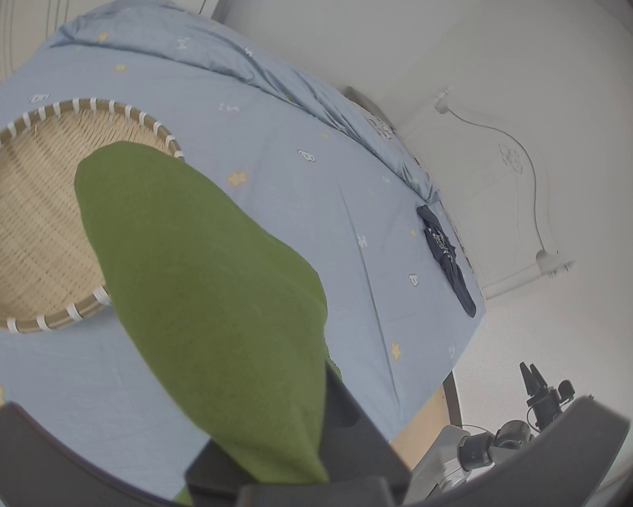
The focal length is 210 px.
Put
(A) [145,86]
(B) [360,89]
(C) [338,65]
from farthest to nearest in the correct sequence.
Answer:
(B) [360,89] > (C) [338,65] > (A) [145,86]

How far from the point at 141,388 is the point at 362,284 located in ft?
1.227

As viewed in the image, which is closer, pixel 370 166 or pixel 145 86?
pixel 145 86

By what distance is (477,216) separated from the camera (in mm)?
1125

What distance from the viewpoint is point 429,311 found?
0.540 meters

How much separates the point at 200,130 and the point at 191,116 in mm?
48

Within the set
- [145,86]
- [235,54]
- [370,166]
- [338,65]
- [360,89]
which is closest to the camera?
[145,86]

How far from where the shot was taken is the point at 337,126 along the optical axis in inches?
27.59

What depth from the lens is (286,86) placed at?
1.800 feet

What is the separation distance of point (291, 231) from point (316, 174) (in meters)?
0.201

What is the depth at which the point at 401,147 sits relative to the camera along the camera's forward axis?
118.7 centimetres

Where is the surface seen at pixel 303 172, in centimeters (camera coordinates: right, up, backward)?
(-2.7, 18.2, -44.3)

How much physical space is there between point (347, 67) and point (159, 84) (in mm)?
1664

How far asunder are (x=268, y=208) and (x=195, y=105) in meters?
0.289

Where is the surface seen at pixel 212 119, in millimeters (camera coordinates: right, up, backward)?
(-207, 273, -338)

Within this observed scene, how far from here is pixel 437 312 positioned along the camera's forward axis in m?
0.571

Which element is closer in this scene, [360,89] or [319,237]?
[319,237]

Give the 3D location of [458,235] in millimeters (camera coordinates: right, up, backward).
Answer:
(930, 106, -1222)

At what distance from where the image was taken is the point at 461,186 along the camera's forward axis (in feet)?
3.892

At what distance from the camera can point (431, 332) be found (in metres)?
0.506

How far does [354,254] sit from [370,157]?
1.759 feet

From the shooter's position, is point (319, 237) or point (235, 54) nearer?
point (319, 237)

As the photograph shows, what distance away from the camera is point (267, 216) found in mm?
324
